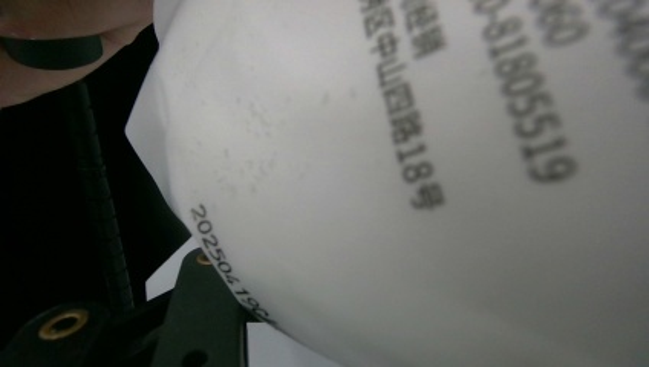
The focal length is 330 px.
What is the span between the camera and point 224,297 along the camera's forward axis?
0.257ft

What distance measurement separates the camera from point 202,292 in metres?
0.079

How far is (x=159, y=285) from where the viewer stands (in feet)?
1.082
